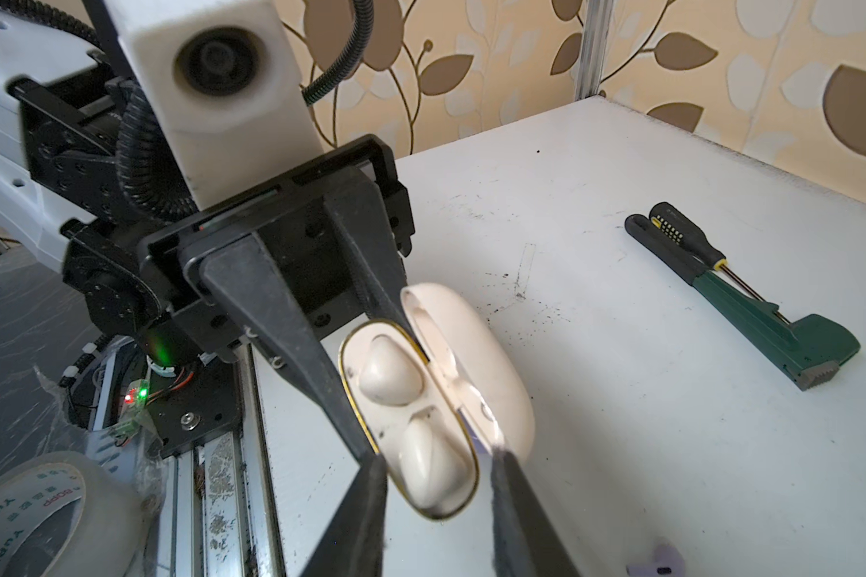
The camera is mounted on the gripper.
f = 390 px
In which lateral direction, left or right, does the tape roll at 9,535 sit relative to the gripper? Answer: left
Ignoring left-right and up-down, how far ahead of the fingers along the gripper's axis is the tape roll at 9,535, in centimetres? Answer: That'd be 9.0 cm.
to get to the lid at 480,349, which way does the gripper go and how far on each axis
Answer in centimetres. Answer: Go 1.3 cm to the right, 1.8 cm up and 2.4 cm forward.
How far left or right, up or down, and forward or back must the fingertips move to reach the lilac bud at 656,566, in centimetres? Answer: The fingertips need to go 13.4 cm to the right, 17.2 cm down and 6.9 cm forward.
